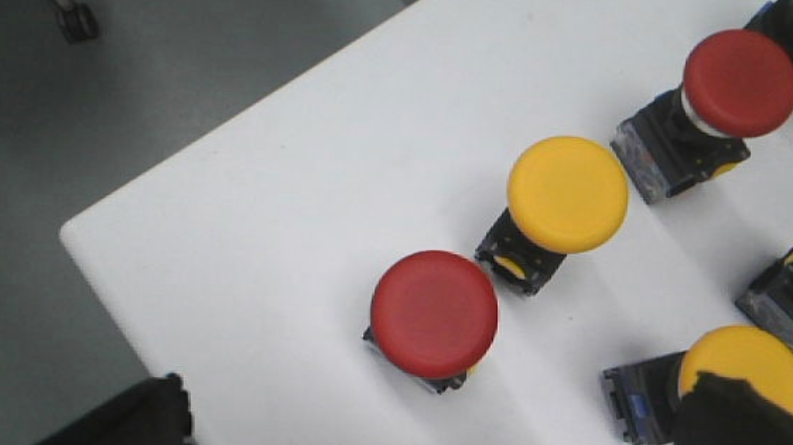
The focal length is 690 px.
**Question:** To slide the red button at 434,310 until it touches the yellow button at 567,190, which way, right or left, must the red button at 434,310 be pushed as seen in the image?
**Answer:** Right

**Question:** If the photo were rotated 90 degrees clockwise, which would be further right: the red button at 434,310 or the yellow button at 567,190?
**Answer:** The yellow button

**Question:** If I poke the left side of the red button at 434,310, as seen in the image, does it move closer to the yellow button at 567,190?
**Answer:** Yes

